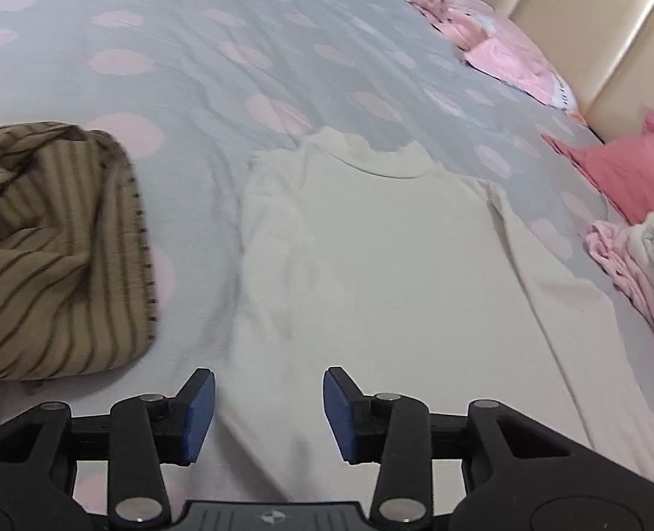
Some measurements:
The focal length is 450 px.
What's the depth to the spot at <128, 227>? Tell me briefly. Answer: From where the picture was taken, the spot at <128, 227> is about 25.2 cm away.
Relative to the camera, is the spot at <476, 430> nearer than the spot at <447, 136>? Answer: Yes
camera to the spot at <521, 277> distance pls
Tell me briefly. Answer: The range from the camera to the spot at <521, 277> is 41.8 cm.
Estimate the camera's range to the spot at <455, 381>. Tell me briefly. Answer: The camera sees the spot at <455, 381> at a depth of 30.7 cm.
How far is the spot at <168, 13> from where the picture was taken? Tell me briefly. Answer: The distance between the lens and the spot at <168, 13> is 56.4 cm.
